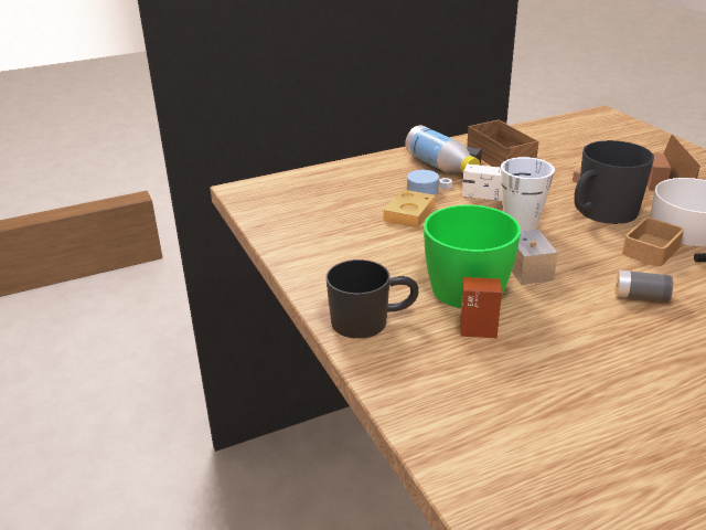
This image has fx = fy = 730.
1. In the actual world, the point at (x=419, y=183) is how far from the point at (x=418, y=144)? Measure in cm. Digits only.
13
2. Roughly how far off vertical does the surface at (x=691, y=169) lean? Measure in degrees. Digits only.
11
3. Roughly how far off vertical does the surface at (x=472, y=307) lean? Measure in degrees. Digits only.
0
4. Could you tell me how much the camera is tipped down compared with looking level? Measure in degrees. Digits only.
32
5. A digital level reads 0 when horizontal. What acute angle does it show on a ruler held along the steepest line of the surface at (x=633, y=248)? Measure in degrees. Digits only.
90
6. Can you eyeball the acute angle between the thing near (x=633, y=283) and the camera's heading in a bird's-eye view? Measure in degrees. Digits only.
76
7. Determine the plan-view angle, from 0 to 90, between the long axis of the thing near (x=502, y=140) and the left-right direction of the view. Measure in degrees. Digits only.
64
